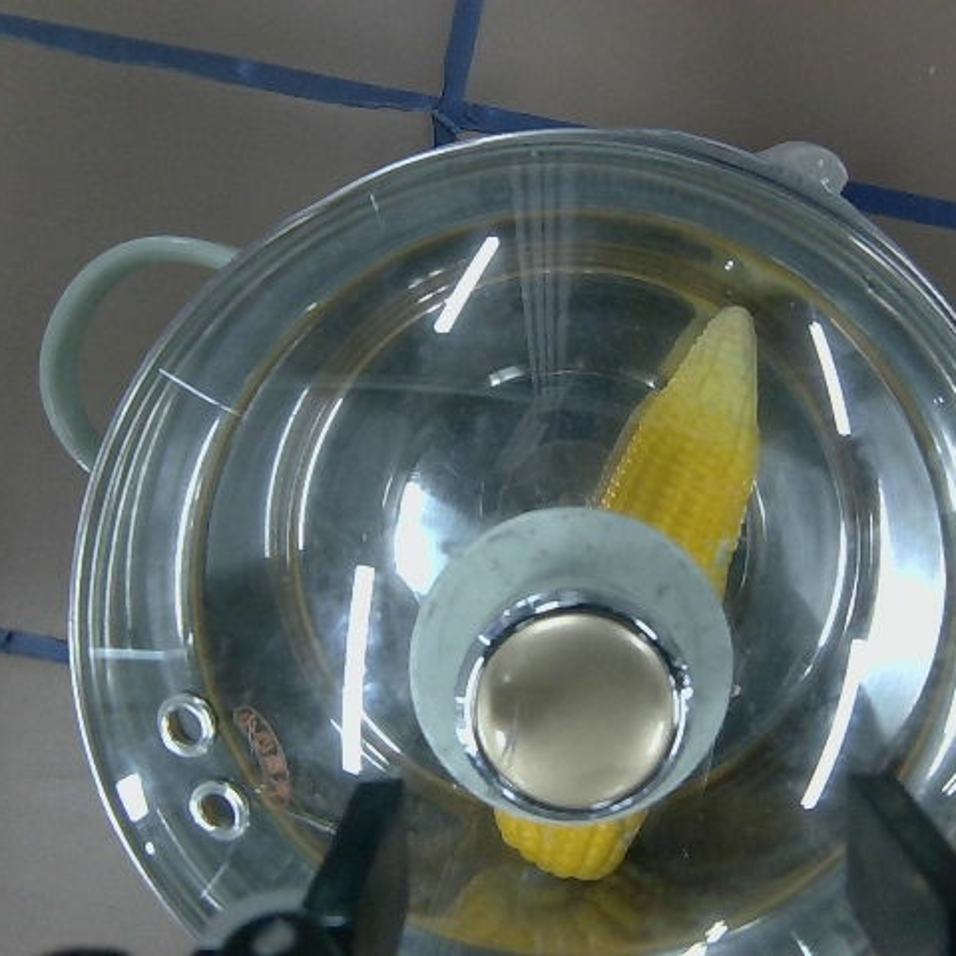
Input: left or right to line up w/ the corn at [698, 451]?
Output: Right
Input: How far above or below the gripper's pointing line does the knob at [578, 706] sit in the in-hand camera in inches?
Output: Up: 0.6 inches
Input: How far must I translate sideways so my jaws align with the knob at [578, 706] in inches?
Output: Left: 0.3 inches
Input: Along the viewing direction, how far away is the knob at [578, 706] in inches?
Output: 6.8 inches
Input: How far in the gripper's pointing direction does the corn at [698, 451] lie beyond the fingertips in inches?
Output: 4.6 inches
